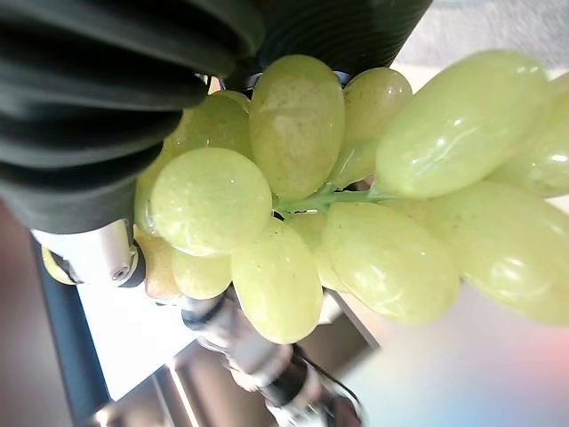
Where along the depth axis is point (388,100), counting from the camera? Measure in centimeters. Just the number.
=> 8.5
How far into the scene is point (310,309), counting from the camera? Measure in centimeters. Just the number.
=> 8.5
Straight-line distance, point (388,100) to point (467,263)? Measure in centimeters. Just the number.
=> 5.1
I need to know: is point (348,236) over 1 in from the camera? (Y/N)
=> Y.
